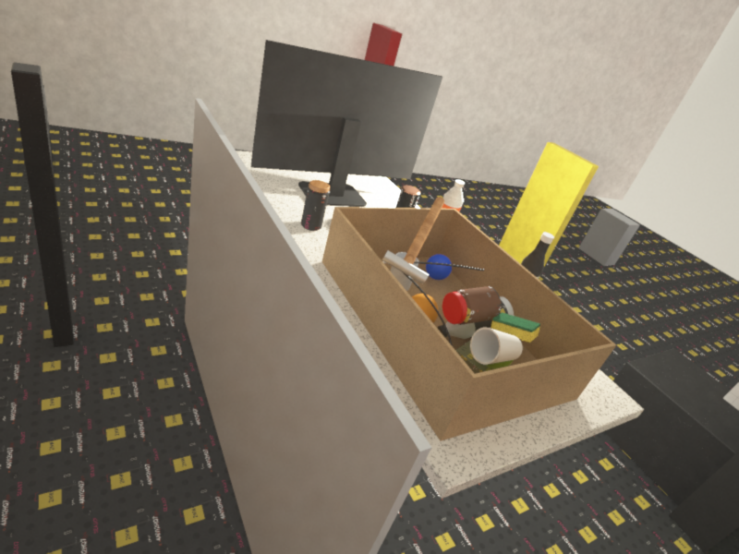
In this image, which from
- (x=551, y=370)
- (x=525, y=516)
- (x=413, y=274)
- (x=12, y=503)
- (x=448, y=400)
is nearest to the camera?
(x=448, y=400)

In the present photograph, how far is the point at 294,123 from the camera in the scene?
4.715 feet

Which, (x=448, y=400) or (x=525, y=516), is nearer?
(x=448, y=400)

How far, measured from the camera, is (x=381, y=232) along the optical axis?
1.294 metres

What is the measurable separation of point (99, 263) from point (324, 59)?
1.666m

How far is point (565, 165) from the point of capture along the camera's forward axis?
2.549 m

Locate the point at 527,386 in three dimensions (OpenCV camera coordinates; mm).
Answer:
(306, 211, 889)

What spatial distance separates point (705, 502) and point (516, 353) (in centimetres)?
153.4

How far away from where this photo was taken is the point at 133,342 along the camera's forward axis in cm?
196.3

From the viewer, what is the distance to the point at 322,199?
1342 millimetres

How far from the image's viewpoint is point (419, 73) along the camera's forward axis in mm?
1512

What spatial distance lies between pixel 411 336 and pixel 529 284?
40.1cm

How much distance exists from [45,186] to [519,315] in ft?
4.964

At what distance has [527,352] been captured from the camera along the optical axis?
1.157m

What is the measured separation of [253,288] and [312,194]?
0.333 m

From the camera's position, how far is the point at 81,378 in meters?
1.755

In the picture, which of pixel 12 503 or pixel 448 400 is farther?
pixel 12 503

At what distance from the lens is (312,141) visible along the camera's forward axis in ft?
4.918

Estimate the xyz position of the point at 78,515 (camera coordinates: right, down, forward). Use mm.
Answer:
(-865, 709, 1367)

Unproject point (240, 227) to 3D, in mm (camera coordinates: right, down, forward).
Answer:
(-349, -134, 1246)

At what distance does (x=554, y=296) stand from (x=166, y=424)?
141.1 centimetres

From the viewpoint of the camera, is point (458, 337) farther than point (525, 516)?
No

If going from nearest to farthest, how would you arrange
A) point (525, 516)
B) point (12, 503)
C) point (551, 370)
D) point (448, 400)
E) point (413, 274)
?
1. point (448, 400)
2. point (551, 370)
3. point (413, 274)
4. point (12, 503)
5. point (525, 516)
